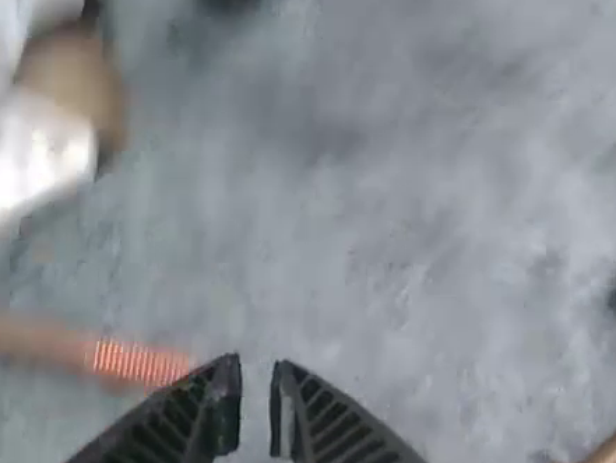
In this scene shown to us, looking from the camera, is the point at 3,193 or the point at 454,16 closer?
the point at 3,193

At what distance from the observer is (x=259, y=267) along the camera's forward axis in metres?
0.182

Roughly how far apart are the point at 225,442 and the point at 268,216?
83mm

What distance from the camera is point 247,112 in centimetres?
18.9

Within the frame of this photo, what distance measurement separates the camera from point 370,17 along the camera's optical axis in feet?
0.668

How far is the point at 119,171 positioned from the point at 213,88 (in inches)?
1.45

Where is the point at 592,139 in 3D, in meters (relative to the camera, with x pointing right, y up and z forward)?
(0.096, 0.031, 0.217)

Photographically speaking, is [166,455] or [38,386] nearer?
[166,455]

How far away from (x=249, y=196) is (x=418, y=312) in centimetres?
6.2

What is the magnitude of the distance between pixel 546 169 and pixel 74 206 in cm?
14.8

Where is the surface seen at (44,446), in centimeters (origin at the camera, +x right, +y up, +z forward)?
(-7.0, -5.7, 16.4)

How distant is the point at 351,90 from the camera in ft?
0.648

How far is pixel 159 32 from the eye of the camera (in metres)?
0.187

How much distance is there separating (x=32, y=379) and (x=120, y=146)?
0.225 feet

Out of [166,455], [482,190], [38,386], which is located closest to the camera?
[166,455]

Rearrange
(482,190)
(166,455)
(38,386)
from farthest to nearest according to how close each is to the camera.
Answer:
(482,190), (38,386), (166,455)

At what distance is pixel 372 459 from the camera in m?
0.097

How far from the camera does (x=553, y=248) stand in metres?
0.206

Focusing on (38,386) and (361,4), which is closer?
(38,386)

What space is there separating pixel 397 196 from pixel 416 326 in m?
0.040

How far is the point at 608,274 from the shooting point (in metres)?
0.210

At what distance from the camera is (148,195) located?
17.8cm

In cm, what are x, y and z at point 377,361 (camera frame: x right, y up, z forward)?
(2.1, -3.9, 18.5)
